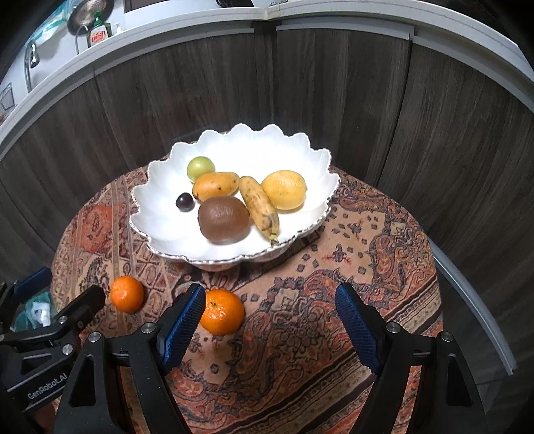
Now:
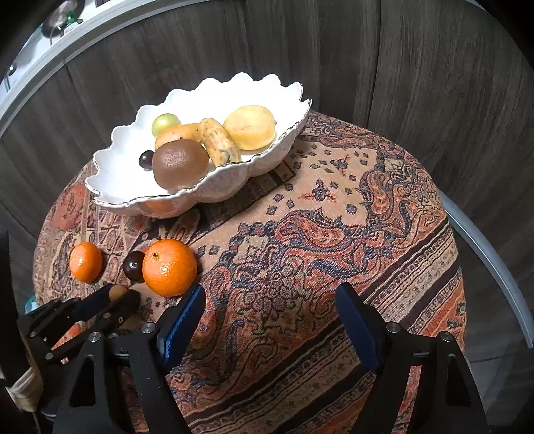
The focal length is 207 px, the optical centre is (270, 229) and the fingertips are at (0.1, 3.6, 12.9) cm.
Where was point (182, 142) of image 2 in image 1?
[227, 200]
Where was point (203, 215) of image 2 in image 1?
[243, 267]
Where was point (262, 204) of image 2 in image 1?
[293, 262]
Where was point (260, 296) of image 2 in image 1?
[292, 335]
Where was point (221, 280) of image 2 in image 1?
[261, 323]
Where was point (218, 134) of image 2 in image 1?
[260, 198]
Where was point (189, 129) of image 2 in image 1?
[226, 179]
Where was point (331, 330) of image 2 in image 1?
[342, 360]
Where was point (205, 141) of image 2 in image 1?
[248, 201]
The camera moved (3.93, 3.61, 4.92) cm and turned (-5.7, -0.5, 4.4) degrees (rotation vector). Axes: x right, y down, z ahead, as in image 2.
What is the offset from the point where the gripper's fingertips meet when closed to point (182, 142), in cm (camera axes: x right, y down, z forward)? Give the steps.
Same point in image 1: (227, 200)
Lens distortion: too large to triangulate
Depth ≈ 18.4 cm
Right of the camera ≈ -9.0 cm
Down from the camera ≈ -8.9 cm
Offset = (right, down, depth) - fingertips = (-9.0, -8.9, 18.4) - (0.1, 3.6, 12.9) = (-9.1, -12.5, 5.5) cm
Would the fingertips close on that exact spot? no
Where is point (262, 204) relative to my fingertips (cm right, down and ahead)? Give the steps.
Same point in image 1: (293, 262)
Lens distortion: small
Without the rotation = (293, 262) rotated by (5.7, 0.5, -4.4) degrees = (296, 239)
Parallax in y = 239 - 204 = 35 px
Pixels from centre = 239 - 229 = 10 px
Depth = (focal length · move down - pixels from centre · move ahead) / parallax = (207 · 3.61 - 10 · 4.92) / 35 = (747.27 - 49.2) / 35 = 698.07 / 35 = 19.9 cm
Right of the camera = (x - centre x) · depth / focal length = (262 - 270) · 19.9 / 207 = -0.8 cm
Down from the camera = (y - centre y) · depth / focal length = (204 - 229) · 19.9 / 207 = -2.4 cm
Offset = (right, down, depth) - fingertips = (-0.8, -2.4, 19.9) - (0.1, 3.6, 12.9) = (-0.9, -6.0, 7.0) cm
Would the fingertips close on that exact spot? no
